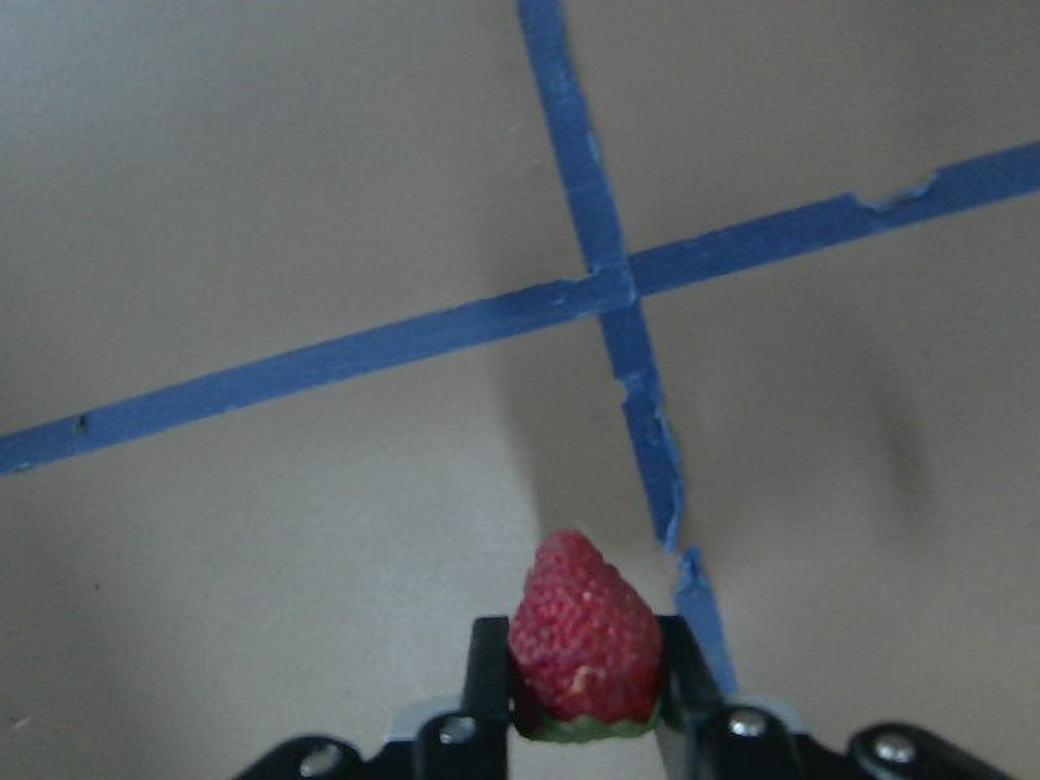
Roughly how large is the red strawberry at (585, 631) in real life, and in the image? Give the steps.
True size: about 3.5 cm
Opposite edges: (579, 718), (592, 543)
Size in pixels = sqrt((592 - 579)^2 + (718 - 543)^2) = 175 px
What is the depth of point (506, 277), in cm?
17.1
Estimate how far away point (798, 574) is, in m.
0.174
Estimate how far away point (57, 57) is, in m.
0.176
